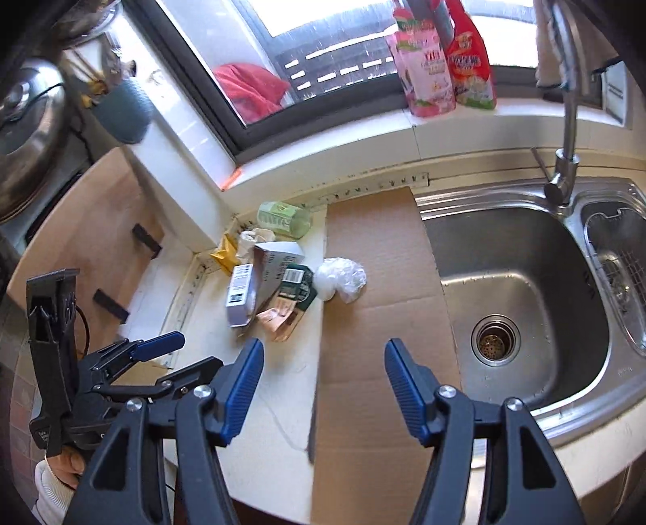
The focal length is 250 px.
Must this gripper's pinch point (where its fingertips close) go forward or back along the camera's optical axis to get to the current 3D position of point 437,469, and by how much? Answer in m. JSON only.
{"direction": "back", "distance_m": 0.084}

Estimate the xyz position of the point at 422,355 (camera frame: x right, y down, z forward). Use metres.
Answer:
(0.111, 0.087, 0.252)

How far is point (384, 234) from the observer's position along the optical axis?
15.04 inches

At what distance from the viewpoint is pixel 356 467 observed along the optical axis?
0.20 m

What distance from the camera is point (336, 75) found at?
3.086ft

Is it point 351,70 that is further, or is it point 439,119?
point 351,70

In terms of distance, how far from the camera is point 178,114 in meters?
0.39

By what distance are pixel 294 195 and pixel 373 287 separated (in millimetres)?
288

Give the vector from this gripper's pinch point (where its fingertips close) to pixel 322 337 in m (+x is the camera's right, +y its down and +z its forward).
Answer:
(-0.003, 0.042, 0.190)

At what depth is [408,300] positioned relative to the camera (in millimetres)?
300

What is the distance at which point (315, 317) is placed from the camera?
1.163 feet

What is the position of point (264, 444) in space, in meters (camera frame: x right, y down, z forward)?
(-0.078, 0.218, 0.264)

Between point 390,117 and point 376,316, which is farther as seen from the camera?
point 390,117

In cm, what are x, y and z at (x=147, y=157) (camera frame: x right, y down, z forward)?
(-33.9, -23.0, 34.3)

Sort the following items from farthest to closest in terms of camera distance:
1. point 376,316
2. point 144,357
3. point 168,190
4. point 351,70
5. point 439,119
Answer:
point 351,70 > point 168,190 > point 439,119 > point 376,316 > point 144,357

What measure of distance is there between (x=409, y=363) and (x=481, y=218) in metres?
0.39

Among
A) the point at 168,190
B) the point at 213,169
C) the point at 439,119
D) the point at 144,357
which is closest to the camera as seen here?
the point at 144,357

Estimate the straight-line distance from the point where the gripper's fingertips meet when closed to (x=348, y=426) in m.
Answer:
0.17

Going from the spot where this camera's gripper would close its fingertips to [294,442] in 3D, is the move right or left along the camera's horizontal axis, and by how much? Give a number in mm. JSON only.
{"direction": "left", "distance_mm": 38}

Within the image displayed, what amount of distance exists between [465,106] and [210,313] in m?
0.66

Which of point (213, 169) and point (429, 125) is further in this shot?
point (213, 169)

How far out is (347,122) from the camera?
469mm

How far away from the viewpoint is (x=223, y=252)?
481 mm

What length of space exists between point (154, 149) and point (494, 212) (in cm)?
65.4

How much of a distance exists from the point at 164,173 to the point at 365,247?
0.42 metres

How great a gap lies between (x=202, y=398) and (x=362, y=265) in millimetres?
312

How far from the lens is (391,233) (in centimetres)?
37.7
